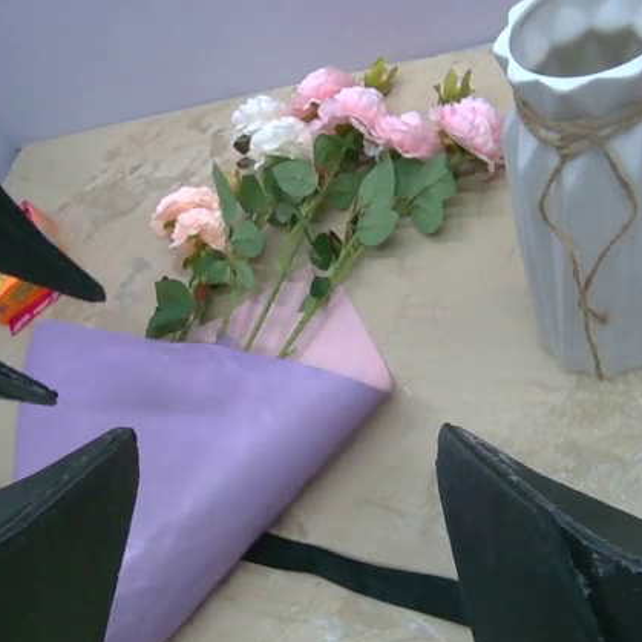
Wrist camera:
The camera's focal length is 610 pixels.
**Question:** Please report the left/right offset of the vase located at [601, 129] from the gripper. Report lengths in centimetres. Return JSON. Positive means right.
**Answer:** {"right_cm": 12.2}

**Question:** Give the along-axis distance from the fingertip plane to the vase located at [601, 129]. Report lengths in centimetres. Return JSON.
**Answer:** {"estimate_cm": 13.8}

